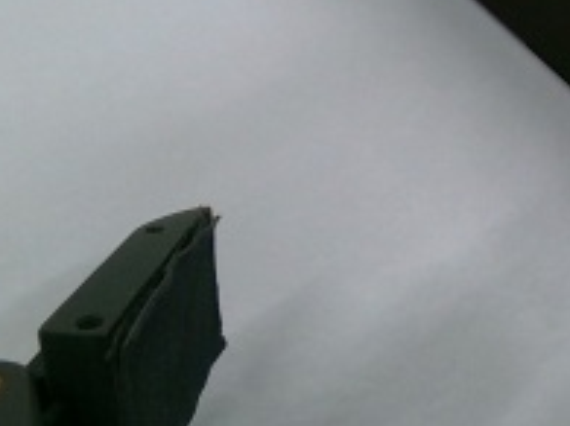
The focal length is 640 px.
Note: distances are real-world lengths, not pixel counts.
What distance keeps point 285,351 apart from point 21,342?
0.166 feet

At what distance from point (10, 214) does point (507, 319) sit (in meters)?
0.107

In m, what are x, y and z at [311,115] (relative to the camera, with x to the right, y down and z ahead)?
(0.007, -0.023, 0.152)

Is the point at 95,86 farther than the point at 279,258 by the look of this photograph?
Yes

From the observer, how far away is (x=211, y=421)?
0.120 m

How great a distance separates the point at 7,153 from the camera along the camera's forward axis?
0.495 ft

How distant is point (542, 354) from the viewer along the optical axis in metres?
0.121

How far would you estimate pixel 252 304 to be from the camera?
13.0 cm

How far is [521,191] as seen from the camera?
0.139 m

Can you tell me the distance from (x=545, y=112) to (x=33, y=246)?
120mm

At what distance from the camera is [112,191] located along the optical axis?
145 mm

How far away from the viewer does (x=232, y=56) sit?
162 millimetres

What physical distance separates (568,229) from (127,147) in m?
0.101

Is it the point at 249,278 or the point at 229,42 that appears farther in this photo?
the point at 229,42

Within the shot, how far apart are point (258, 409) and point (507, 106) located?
0.092m

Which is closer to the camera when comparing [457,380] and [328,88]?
[457,380]

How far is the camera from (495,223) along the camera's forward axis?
5.33 inches

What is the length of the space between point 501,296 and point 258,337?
0.050 metres

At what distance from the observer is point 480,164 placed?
143 millimetres

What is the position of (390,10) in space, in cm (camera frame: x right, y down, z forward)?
(2.8, -5.4, 16.8)

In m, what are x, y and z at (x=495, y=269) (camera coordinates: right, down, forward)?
(0.045, 0.012, 0.130)
